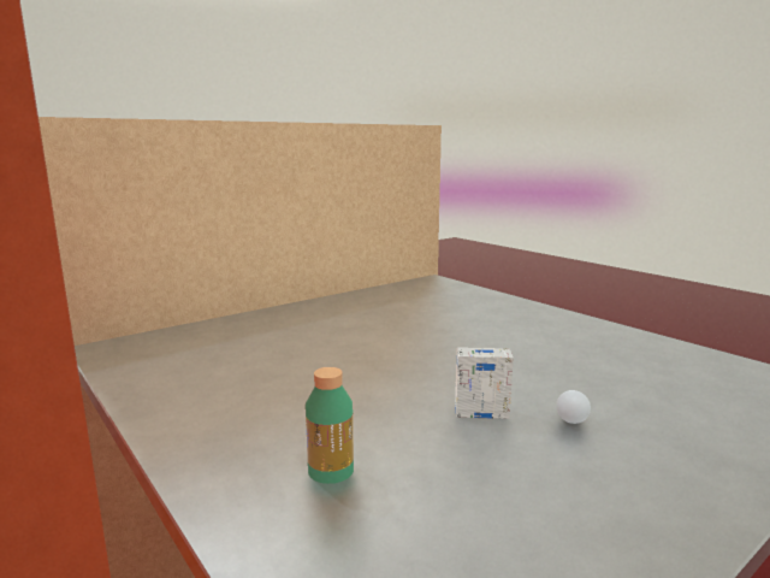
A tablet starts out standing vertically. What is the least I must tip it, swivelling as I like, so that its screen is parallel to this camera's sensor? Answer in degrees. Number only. 15
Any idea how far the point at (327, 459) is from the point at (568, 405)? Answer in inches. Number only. 12.6
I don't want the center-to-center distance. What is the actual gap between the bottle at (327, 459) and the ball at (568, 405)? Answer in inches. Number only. 11.0
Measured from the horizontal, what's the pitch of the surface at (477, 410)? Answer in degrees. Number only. 90
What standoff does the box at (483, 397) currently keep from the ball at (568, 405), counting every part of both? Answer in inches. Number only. 2.4
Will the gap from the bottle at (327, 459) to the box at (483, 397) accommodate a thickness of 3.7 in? Yep
